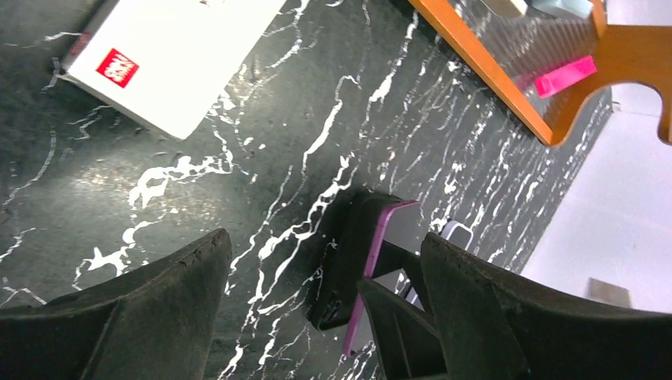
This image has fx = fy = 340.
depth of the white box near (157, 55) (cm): 15
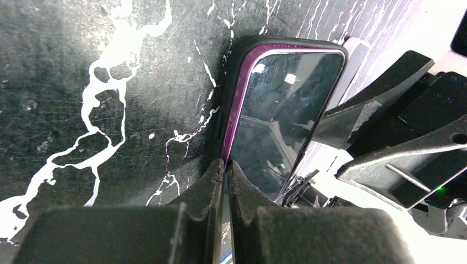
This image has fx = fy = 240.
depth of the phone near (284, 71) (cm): 12
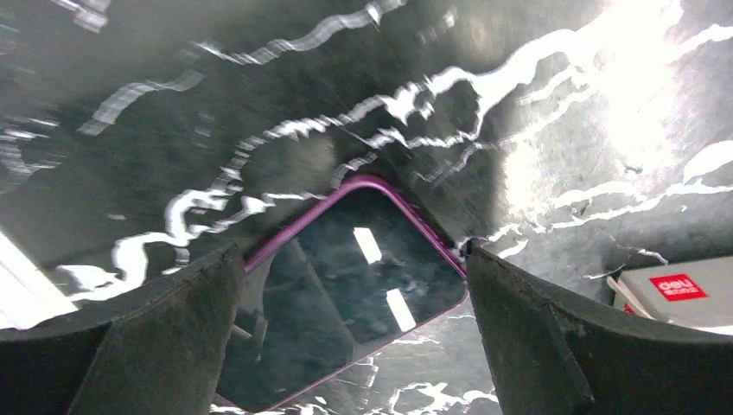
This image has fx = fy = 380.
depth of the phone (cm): 16
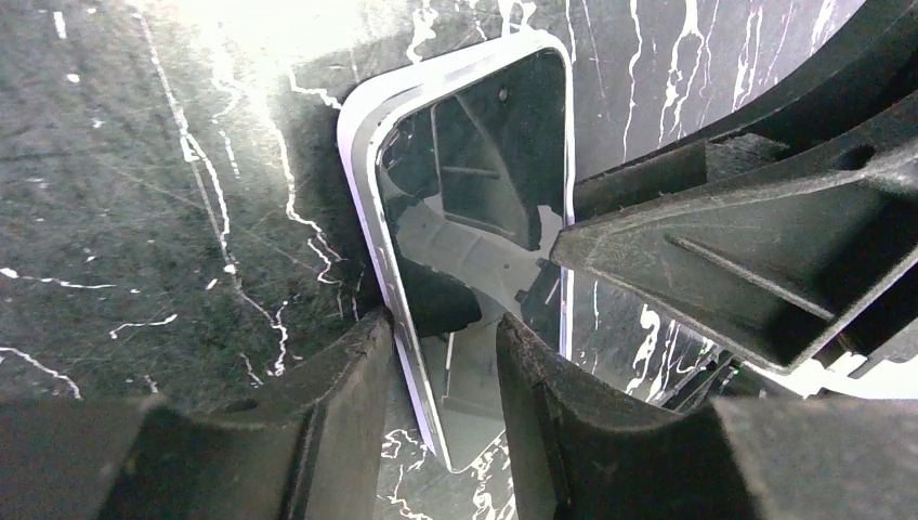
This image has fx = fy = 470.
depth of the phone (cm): 11
